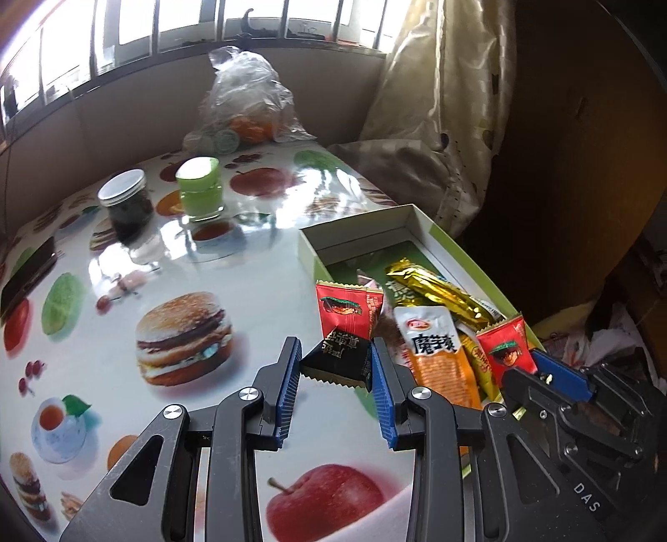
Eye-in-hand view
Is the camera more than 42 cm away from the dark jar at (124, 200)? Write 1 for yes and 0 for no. 0
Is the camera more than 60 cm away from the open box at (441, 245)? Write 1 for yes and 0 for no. 0
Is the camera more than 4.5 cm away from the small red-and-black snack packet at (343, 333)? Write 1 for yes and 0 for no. 1
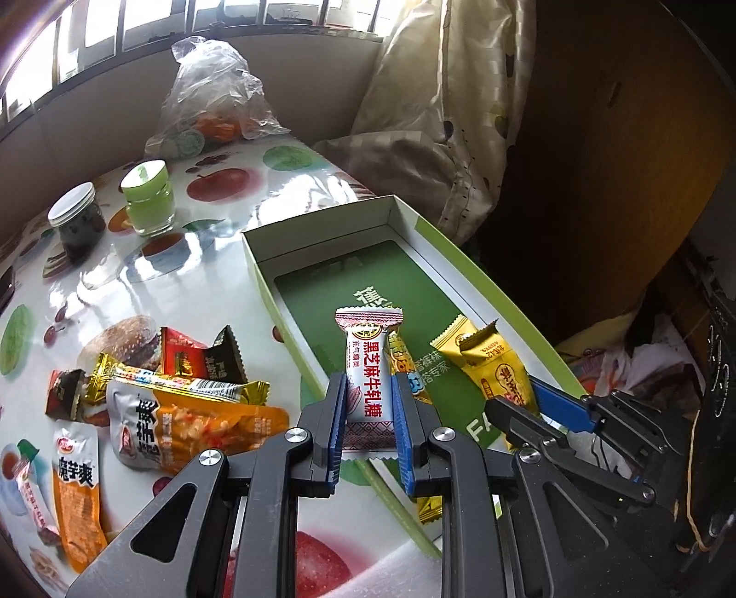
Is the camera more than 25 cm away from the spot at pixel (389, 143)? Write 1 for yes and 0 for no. 1
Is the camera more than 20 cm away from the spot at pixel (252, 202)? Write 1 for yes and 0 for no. 1
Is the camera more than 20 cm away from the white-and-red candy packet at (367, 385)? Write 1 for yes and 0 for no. 0
